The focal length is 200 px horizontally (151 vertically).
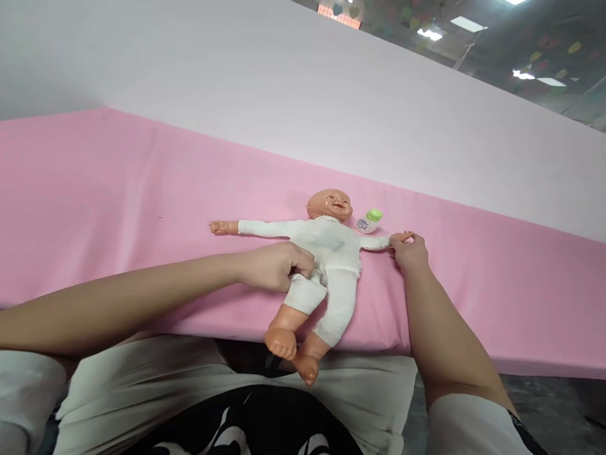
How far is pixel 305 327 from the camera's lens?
346 mm

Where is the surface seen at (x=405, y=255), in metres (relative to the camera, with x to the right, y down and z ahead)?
(0.233, 0.084, 0.413)

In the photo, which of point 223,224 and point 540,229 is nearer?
point 223,224

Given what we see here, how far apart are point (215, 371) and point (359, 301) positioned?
37.3 centimetres

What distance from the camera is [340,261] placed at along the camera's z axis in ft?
1.241

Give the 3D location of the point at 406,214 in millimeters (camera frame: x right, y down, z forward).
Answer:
(392, -65, 694)

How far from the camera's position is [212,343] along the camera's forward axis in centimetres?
49.7

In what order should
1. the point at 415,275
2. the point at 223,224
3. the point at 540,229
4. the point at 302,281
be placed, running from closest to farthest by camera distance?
1. the point at 302,281
2. the point at 415,275
3. the point at 223,224
4. the point at 540,229

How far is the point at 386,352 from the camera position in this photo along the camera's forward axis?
0.341 m

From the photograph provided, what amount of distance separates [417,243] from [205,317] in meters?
0.465

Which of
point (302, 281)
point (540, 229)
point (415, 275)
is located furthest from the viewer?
point (540, 229)

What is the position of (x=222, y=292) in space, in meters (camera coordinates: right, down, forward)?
(-0.137, 0.149, 0.369)

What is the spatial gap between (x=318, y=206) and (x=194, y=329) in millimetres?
377

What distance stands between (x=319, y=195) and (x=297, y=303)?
1.119ft

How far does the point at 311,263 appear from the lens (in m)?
0.314

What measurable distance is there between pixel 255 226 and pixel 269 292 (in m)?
0.184

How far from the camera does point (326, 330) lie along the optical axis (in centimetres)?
28.9

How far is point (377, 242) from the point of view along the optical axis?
47.9 centimetres

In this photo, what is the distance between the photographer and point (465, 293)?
45.9 cm

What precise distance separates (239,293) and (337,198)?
1.094 feet

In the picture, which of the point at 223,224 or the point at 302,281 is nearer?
the point at 302,281

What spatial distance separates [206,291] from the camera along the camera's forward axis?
0.964 feet

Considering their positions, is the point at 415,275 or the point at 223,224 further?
the point at 223,224
